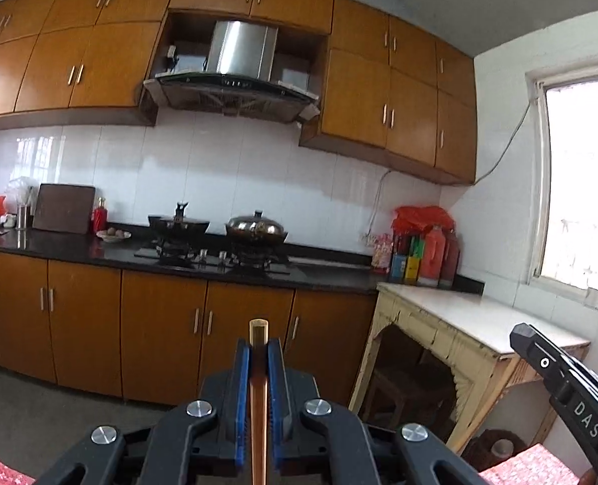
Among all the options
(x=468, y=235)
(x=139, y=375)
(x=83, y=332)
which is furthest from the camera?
(x=468, y=235)

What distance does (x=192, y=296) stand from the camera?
1216mm

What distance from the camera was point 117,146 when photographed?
1558 mm

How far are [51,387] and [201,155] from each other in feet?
5.130

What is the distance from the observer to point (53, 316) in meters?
1.047

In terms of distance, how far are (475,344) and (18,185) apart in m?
2.410

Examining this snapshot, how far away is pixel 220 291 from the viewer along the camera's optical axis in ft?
4.091

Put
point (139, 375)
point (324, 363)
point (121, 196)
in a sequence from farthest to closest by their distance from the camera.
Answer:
point (121, 196) → point (324, 363) → point (139, 375)

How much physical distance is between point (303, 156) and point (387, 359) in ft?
4.114

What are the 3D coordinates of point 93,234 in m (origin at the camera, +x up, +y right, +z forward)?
(0.069, -1.175, 1.506)

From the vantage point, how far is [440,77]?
1.652 m

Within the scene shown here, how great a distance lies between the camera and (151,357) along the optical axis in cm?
119.8

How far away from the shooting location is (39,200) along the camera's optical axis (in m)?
1.379

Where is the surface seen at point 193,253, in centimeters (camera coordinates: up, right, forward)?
(-4.7, -50.2, 142.1)

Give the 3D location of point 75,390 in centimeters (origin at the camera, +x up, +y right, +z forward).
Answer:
(-74.7, -113.2, 114.1)

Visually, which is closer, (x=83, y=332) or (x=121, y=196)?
(x=83, y=332)

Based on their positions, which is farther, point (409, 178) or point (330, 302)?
point (409, 178)

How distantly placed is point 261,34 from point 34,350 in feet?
6.673

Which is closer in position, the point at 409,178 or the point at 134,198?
the point at 134,198

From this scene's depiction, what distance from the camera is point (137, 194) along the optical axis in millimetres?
1617

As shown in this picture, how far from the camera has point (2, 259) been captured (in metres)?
0.944

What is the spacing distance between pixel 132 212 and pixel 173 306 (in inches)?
29.86

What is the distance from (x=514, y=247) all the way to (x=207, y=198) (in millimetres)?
1789
